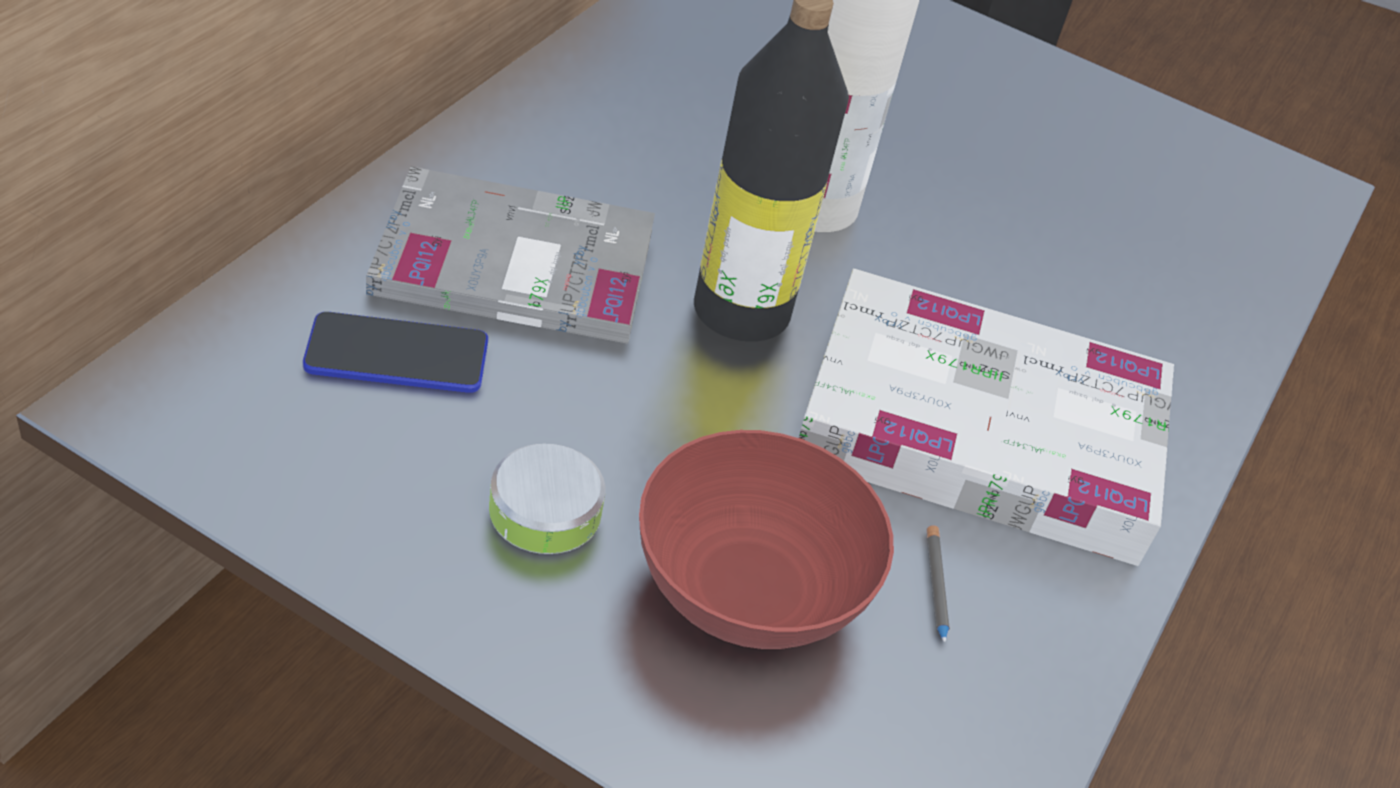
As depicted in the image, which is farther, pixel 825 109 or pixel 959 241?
pixel 959 241

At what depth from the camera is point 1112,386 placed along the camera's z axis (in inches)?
51.15

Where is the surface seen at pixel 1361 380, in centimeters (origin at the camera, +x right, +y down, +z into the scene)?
(102.9, -2.1, 242.4)

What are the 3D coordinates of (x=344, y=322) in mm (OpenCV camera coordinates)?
(-291, -59, 1276)

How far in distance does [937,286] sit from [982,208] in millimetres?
138

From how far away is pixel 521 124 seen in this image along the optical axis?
1512 millimetres

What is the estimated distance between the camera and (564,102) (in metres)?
1.547

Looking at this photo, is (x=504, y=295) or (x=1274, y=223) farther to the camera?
(x=1274, y=223)

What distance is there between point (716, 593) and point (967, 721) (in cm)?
20.1

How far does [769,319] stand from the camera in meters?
1.332

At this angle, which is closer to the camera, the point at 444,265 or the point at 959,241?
the point at 444,265

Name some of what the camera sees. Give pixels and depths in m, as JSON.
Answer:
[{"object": "box", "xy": [995, 416], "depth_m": 1.253}, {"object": "can", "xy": [546, 498], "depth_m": 1.143}]

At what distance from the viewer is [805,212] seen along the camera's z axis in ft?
4.116

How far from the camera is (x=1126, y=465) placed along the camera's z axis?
4.056 ft

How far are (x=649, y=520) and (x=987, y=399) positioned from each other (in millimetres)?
315

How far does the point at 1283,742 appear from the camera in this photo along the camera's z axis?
1917 millimetres

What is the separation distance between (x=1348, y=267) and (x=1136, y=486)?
1618mm

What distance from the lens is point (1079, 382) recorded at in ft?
4.254
